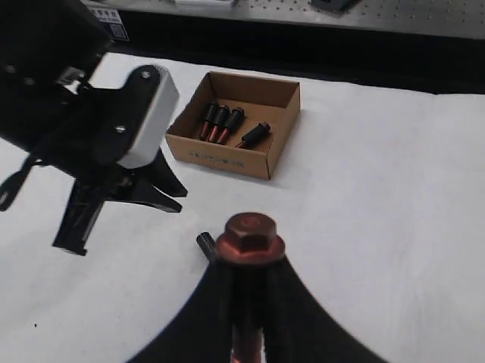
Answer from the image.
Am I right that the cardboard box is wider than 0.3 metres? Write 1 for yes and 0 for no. 0
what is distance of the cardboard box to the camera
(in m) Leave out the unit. 0.566
